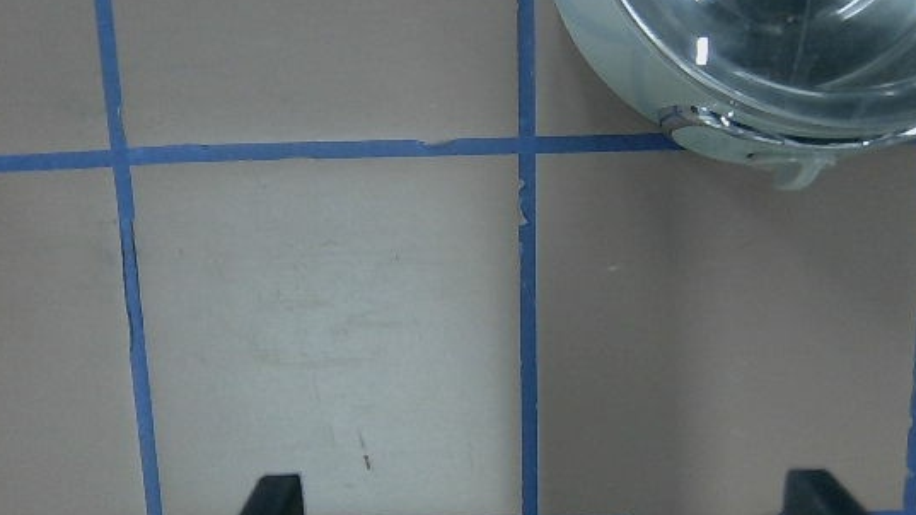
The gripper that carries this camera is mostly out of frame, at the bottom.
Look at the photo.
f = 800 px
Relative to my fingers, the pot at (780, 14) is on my right.
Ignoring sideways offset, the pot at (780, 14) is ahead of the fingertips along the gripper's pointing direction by 28.3 centimeters.
